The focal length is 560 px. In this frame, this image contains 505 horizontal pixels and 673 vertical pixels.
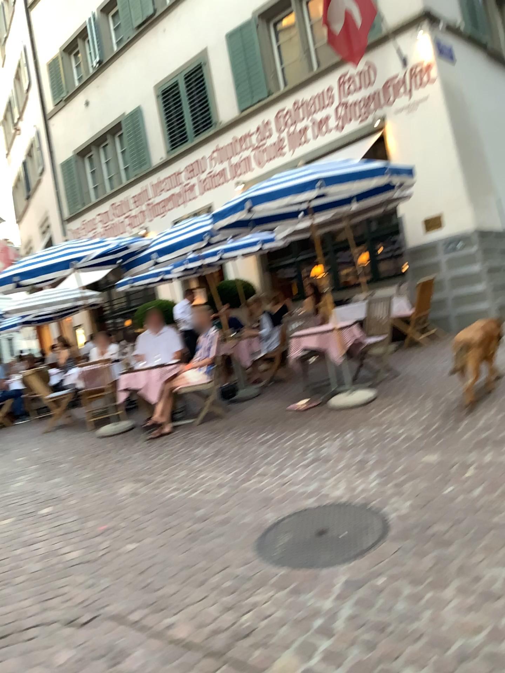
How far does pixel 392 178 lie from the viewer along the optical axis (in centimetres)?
453

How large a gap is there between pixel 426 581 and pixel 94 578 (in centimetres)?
177

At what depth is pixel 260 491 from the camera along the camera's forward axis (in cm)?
376

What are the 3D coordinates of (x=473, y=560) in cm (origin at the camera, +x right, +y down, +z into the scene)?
(95, 98, 239)

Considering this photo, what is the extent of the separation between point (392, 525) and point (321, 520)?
0.42 m

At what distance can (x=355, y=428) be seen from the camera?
4691 mm

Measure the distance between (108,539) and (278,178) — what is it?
3115mm

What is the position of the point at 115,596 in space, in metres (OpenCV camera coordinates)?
(-0.68, 1.34, 2.82)

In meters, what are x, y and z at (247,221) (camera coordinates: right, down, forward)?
(-0.03, -0.91, 4.70)

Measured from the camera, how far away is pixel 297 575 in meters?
2.59

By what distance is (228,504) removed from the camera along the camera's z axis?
3650 mm

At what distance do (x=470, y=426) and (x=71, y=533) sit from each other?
2.88m

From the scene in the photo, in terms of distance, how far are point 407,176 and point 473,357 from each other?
1.60m

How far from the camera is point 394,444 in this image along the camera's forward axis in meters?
4.09

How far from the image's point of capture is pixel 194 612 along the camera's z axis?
8.19ft

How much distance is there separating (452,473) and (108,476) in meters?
2.94

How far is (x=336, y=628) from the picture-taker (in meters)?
2.14

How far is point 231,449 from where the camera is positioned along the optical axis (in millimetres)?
4887
